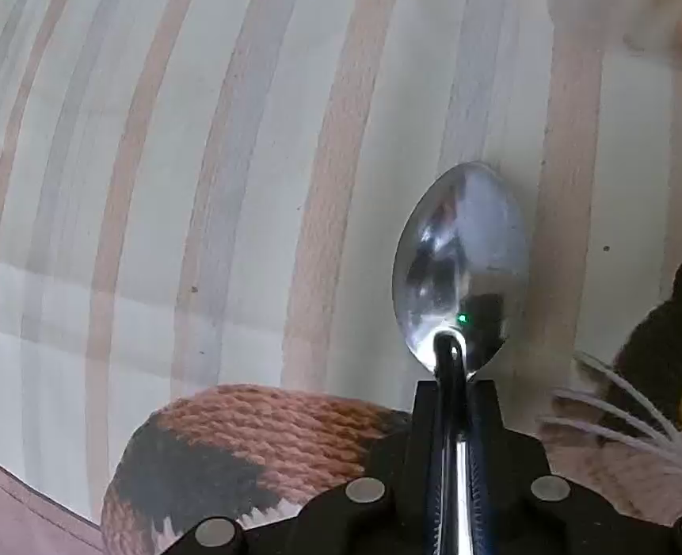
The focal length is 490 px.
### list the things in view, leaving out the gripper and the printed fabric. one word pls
Spoon

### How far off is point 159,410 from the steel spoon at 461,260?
about 10.3 cm

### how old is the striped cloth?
Can't tell from a photo.

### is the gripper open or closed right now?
It's closed on a metal handle.

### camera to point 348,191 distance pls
about 13.1 cm

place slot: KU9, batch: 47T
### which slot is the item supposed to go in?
It should go in slot KU9.

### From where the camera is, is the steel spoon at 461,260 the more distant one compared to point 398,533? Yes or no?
yes

